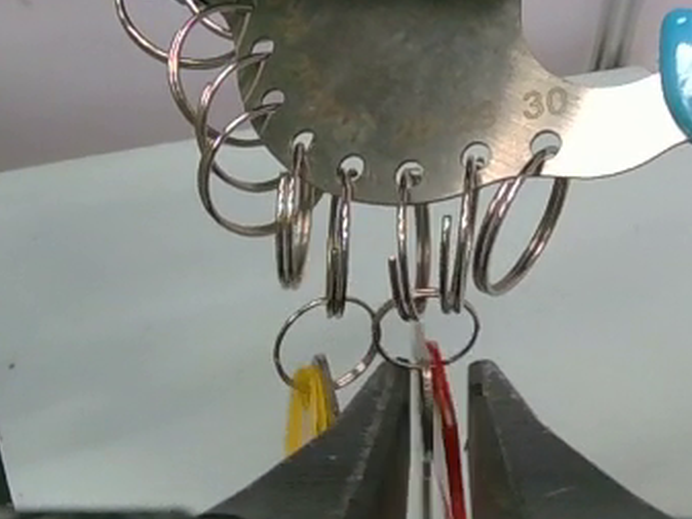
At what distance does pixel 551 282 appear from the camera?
0.541 m

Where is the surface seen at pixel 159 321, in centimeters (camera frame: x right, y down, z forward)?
(-11.1, 3.8, 49.9)

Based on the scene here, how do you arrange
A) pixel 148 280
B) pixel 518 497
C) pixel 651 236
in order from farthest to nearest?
pixel 651 236, pixel 148 280, pixel 518 497

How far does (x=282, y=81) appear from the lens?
5.17 inches

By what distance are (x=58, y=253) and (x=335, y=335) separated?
0.652 ft

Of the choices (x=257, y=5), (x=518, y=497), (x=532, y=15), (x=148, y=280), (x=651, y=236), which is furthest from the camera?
(x=532, y=15)

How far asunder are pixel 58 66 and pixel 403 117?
594 mm

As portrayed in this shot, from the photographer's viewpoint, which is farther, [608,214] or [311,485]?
[608,214]

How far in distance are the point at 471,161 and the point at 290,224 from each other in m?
0.031

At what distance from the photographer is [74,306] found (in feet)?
1.671

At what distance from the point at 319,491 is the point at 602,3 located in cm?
88.3

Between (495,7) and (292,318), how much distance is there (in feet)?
1.263

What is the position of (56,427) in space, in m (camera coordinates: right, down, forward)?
(-0.148, 0.087, 0.430)

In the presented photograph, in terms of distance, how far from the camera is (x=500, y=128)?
0.116 m

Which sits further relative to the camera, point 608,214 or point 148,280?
point 608,214

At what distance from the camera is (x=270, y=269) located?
0.543 metres

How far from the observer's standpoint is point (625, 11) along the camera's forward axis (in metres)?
0.862

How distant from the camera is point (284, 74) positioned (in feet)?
0.431

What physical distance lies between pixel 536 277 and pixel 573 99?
447mm

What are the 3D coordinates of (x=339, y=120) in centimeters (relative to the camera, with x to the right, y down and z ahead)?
(-0.1, -2.2, 12.7)

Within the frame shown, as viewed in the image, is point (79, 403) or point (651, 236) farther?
point (651, 236)

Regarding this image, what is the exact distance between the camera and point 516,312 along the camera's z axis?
0.512m

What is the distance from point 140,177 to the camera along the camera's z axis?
0.635 m
